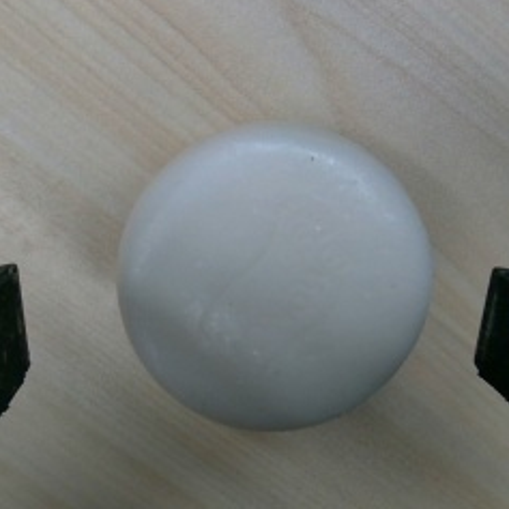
Query: What gripper opening do I need for the round white soap?
Result: 6.2 centimetres.
Query: Along the viewing direction, how far away is the round white soap?
Result: 9.1 centimetres.
